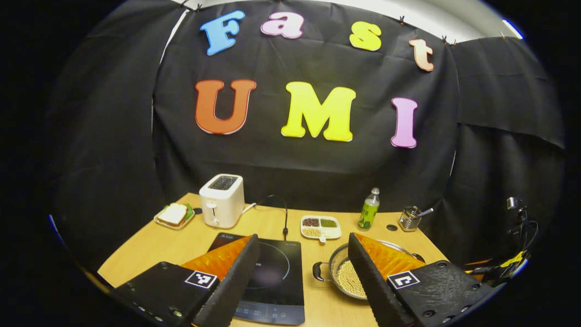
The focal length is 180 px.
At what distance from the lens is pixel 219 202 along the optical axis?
54.5cm

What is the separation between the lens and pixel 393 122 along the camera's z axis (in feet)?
2.530

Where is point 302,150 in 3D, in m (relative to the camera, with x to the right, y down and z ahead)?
(0.053, -0.068, 0.810)

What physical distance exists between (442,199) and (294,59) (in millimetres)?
1256

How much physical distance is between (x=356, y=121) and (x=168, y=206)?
943 millimetres

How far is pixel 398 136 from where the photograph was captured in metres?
0.780

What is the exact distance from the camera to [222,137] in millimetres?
794

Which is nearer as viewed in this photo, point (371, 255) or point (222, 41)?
point (371, 255)

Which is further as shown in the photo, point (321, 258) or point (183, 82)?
point (183, 82)

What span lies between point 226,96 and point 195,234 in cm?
68.2

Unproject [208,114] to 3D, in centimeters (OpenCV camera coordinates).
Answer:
(-40.4, -26.6, 76.9)

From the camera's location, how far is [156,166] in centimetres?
77.2

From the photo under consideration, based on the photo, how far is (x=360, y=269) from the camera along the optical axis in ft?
0.325

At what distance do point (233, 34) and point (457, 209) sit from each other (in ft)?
5.453

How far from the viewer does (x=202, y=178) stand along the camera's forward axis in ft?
2.744

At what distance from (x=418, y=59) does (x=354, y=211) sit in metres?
1.097

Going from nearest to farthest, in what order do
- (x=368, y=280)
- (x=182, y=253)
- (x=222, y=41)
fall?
(x=368, y=280) < (x=182, y=253) < (x=222, y=41)

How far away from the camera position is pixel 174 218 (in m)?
0.529

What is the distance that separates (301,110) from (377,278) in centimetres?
78.5

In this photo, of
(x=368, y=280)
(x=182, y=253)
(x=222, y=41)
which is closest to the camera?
(x=368, y=280)

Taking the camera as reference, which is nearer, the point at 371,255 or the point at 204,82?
the point at 371,255

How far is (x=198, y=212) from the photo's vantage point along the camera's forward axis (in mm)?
647

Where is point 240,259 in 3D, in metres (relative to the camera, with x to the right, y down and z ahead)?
(-0.035, 0.072, 0.099)
